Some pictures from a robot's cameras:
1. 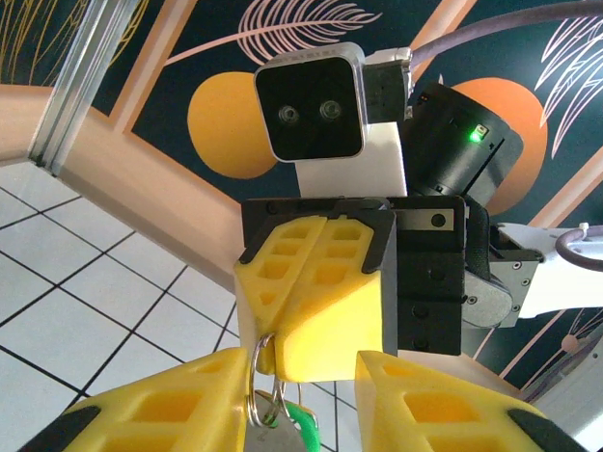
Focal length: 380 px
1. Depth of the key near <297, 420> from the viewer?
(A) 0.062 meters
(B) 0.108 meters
B
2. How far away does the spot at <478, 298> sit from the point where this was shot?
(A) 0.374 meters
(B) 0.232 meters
B
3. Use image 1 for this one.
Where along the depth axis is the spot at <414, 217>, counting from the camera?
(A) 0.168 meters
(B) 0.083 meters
A
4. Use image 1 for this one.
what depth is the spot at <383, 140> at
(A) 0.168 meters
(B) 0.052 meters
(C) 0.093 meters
A
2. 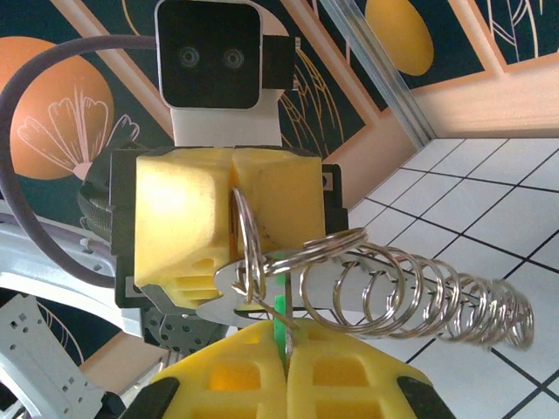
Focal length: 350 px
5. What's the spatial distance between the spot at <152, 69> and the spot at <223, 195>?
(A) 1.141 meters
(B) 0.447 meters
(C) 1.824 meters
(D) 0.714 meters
D
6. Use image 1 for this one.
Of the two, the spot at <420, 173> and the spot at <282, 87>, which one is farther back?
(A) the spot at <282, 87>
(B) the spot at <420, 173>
B
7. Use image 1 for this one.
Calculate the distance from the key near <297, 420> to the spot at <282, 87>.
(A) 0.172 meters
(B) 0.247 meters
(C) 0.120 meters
C
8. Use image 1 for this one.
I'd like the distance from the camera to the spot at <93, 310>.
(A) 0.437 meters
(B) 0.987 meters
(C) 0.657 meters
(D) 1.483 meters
A
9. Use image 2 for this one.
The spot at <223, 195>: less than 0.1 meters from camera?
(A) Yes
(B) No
A
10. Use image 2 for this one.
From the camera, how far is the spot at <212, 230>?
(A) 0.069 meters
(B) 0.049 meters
A
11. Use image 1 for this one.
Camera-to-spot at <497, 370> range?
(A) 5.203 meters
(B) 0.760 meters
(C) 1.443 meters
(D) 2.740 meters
B
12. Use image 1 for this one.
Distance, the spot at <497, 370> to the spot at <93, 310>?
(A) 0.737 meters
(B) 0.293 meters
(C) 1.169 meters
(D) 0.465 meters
A
